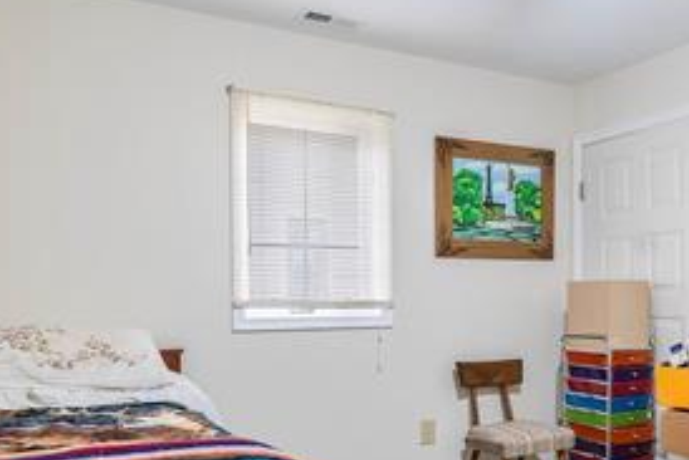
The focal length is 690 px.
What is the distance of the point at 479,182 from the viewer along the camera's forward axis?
383 cm

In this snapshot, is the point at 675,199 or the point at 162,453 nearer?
the point at 162,453

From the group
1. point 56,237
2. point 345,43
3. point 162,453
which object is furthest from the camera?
point 345,43

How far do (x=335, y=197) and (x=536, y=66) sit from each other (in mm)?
1369

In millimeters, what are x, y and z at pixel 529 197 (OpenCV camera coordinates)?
(1102, -187, 3964)

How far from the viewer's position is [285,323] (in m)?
3.37

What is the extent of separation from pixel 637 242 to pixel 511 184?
2.59 feet

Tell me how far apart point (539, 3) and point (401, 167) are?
1086mm

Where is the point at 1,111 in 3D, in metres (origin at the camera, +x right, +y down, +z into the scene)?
(-1.32, -0.45, 3.05)

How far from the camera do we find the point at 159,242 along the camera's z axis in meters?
3.20

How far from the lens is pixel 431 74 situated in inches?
149

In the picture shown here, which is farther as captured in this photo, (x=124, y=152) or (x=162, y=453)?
(x=124, y=152)

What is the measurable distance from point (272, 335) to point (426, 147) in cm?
130

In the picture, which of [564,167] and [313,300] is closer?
[313,300]

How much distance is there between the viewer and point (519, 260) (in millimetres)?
3892

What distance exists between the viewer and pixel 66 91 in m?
3.14

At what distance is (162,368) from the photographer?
2666mm

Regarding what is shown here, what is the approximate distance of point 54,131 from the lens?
310 centimetres

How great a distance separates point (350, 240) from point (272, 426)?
3.28 ft

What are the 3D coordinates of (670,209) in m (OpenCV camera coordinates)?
(1.68, -0.11, 3.34)

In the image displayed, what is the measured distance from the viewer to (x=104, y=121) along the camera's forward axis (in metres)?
3.18

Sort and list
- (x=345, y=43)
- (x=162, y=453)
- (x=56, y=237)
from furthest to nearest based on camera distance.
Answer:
1. (x=345, y=43)
2. (x=56, y=237)
3. (x=162, y=453)

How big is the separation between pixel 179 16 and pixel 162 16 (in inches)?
3.0
